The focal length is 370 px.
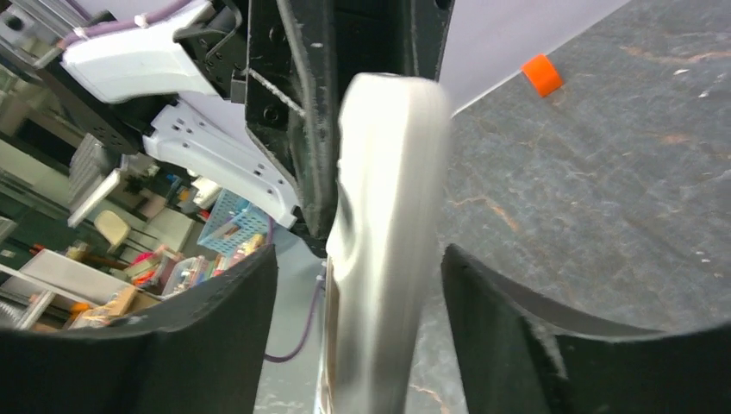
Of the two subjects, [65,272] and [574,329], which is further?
[65,272]

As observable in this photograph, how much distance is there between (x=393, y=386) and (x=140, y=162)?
61.4 cm

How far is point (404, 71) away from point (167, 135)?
0.381m

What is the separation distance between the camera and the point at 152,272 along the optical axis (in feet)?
10.526

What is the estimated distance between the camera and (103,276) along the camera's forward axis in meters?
3.075

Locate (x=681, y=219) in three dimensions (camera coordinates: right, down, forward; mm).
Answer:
(268, 9, 312)

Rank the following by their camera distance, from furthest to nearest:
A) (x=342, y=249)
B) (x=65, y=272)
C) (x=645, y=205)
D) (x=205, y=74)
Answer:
(x=65, y=272)
(x=645, y=205)
(x=205, y=74)
(x=342, y=249)

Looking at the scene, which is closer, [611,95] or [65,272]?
[611,95]

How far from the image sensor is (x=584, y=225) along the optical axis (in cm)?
36.7

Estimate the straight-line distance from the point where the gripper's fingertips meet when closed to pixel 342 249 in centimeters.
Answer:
5.1

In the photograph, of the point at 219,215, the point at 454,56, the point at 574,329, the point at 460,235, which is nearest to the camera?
the point at 574,329

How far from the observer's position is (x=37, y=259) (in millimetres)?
2837

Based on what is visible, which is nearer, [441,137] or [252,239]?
[441,137]

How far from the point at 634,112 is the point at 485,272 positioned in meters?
0.412

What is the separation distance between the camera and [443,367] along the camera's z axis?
1.245ft

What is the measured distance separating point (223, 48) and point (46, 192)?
492.6 centimetres

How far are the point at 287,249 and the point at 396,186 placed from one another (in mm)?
704

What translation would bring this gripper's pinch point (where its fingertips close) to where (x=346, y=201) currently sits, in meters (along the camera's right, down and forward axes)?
(-0.003, -0.019, -0.053)

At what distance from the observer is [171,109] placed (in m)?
0.431

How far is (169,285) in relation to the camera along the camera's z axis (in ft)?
10.591

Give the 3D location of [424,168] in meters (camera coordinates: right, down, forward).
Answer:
(0.013, -0.009, 0.081)

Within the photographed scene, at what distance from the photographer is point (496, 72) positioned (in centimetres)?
65.2

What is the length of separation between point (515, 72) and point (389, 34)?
1.801ft

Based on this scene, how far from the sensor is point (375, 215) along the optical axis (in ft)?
0.291

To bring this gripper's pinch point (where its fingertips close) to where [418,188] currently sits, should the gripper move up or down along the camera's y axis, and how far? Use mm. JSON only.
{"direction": "up", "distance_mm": 21}

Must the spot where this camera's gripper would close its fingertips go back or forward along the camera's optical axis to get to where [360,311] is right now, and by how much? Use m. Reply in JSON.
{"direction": "back", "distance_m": 0.053}

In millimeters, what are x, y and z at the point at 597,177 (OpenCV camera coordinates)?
(246, -33, 388)
